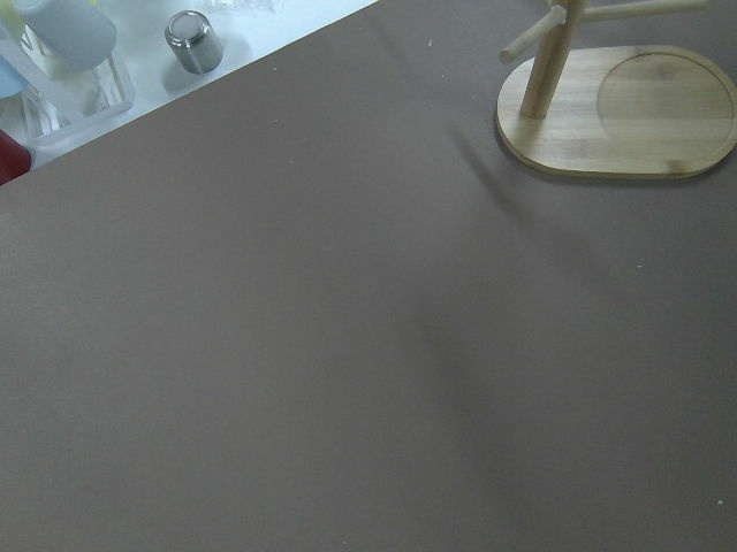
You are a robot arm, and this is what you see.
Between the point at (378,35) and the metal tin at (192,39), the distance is 0.239m.
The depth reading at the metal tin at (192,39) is 0.640m.
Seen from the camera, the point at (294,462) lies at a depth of 0.433m.
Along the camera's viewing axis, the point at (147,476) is 0.440m out.
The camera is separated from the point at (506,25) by 0.542m.
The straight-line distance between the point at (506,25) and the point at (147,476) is 0.538m.
